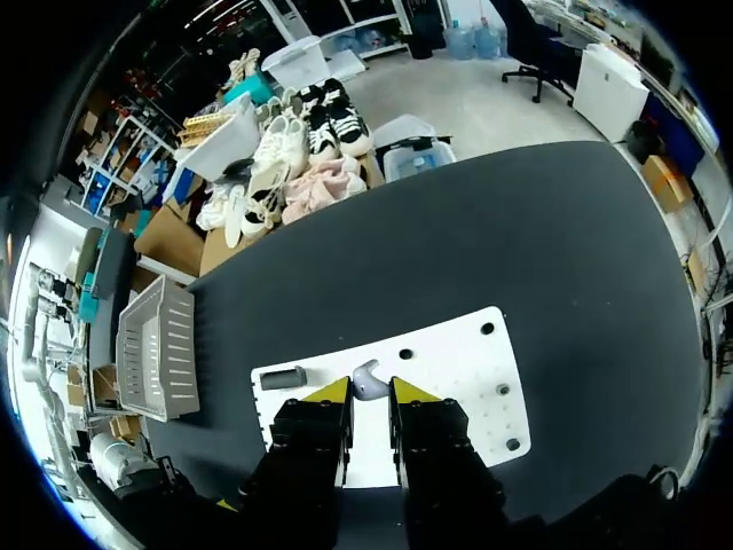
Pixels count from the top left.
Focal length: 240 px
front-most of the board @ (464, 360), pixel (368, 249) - the board @ (464, 360)
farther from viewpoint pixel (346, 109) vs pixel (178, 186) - pixel (178, 186)
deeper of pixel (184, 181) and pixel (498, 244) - pixel (184, 181)
